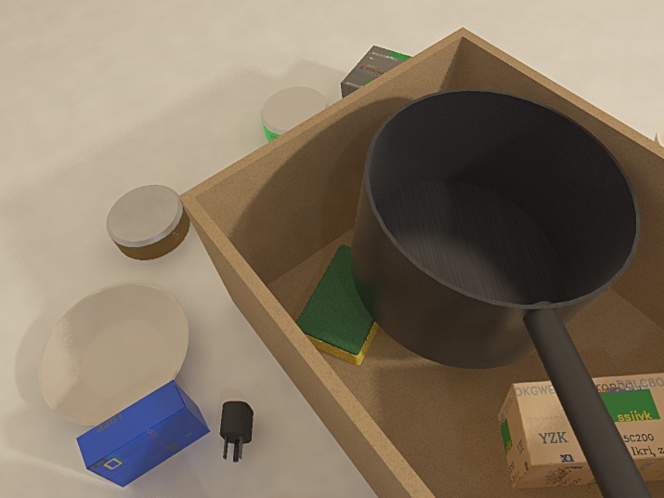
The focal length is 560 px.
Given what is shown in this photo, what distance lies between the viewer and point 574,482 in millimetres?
432

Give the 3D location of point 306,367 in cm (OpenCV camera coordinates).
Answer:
(-1.6, 7.6, 35.8)

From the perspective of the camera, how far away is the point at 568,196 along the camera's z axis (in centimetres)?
48.0

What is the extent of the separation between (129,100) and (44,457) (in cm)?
47.3

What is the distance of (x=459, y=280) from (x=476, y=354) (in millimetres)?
85

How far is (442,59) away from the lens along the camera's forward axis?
50.6 cm

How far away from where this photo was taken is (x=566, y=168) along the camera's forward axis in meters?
0.471

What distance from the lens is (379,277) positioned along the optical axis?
0.413m

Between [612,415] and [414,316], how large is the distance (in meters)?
0.152

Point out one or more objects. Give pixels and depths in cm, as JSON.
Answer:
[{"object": "can", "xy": [148, 222], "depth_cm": 59.4}, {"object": "plate", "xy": [111, 351], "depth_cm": 54.8}, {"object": "pot", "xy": [502, 238], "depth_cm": 51.4}, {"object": "box", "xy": [637, 412], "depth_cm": 39.1}]

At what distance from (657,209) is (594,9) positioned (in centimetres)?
46.7

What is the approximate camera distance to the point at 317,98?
26.62 inches

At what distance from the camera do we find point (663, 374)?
1.324ft

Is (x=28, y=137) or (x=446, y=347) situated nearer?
(x=446, y=347)

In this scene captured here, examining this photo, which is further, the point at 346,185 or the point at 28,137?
the point at 28,137

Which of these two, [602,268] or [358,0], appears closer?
[602,268]

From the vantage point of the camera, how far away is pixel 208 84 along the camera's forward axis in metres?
0.768

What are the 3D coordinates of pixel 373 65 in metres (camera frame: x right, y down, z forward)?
(0.048, -0.213, 0.643)
